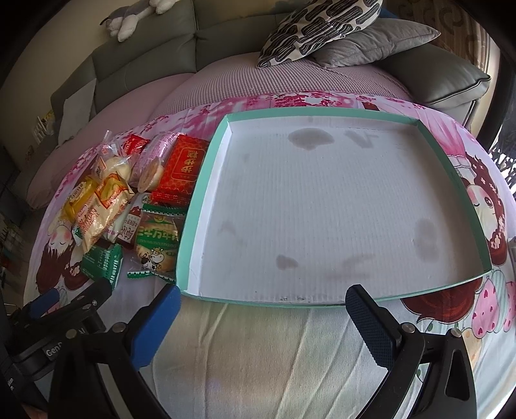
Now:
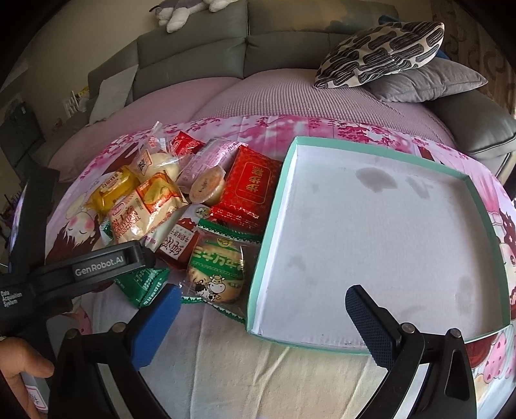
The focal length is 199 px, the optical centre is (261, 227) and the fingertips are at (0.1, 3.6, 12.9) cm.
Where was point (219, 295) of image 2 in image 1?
[160, 264]
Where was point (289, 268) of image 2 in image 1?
[221, 233]
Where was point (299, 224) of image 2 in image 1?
[230, 193]
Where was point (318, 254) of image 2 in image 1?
[247, 217]
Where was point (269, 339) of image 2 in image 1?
[207, 300]
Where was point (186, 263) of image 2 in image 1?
[134, 242]
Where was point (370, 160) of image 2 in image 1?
[303, 121]
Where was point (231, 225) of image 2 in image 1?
[169, 204]
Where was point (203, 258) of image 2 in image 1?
[145, 235]
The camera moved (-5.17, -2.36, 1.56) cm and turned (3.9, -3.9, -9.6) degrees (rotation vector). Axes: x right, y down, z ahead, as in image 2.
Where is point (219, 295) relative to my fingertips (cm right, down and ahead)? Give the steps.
In image 1: (160, 264)
Lens distortion: too large to triangulate
Depth by eye ≈ 14.6 cm
Right of the camera ≈ -3.3 cm
Down from the camera ≈ 5.3 cm
From the fingertips = (right, down, depth) − fingertips = (-3.3, 5.3, 14.6) − (0.1, 3.6, 12.9) = (-3.4, 1.7, 1.7) cm
Between the fingers? no
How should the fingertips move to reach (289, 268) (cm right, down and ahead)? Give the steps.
In image 1: (221, 233)
Lens distortion: small
Without the rotation = (221, 233) rotated by (-3.9, 3.9, 9.6) degrees = (233, 241)
Shift in x = 233 − 289 = -56 px
Pixels from centre = 233 − 261 = -28 px
Depth = (focal length × move right − pixels from centre × move ahead) ÷ shift = (199 × (-5.17) − (-28) × 1.56) ÷ (-56) = (-1028.83 − (-43.68)) ÷ (-56) = -985.15 ÷ (-56) = 17.6 cm
Right of the camera = (x − centre x) × depth ÷ focal length = (289 − 261) × 17.6 ÷ 199 = 2.5 cm
Down from the camera = (y − centre y) × depth ÷ focal length = (268 − 227) × 17.6 ÷ 199 = 3.6 cm
From the fingertips = (right, down, depth) − fingertips = (2.5, 3.6, 17.6) − (0.1, 3.6, 12.9) = (2.4, 0.0, 4.7) cm
Between the fingers? no
